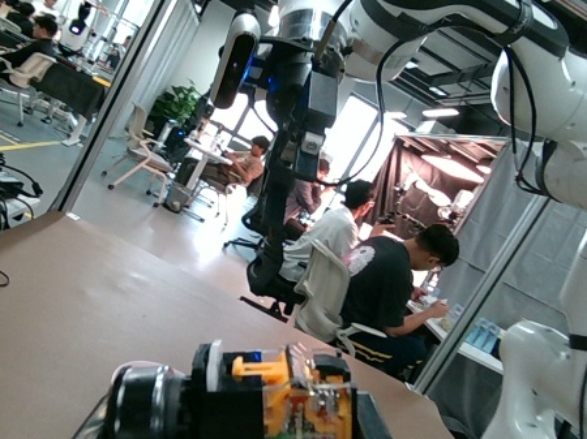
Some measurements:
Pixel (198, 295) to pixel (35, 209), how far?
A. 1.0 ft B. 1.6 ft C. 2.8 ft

B. 1.6 ft

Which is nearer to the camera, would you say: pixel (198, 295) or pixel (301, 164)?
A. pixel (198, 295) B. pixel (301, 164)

B. pixel (301, 164)

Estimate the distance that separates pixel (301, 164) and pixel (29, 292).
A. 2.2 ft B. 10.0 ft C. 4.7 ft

A. 2.2 ft

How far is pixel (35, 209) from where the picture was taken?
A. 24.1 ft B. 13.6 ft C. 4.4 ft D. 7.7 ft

C. 4.4 ft

